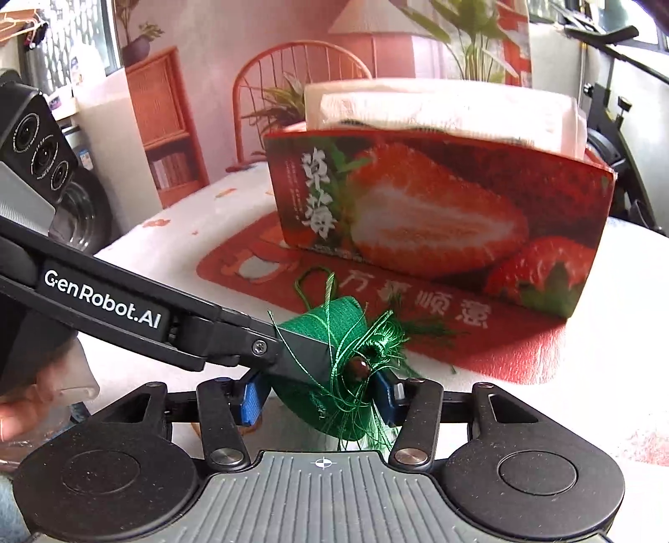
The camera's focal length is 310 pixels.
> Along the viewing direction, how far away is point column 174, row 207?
I'd say 0.558 m.
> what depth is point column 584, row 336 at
It's roughly 0.188 m from the lens.
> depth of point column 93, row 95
Maybe 0.941 m.
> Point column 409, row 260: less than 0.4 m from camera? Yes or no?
Yes.
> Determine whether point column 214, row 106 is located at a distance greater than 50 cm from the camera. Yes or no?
Yes.
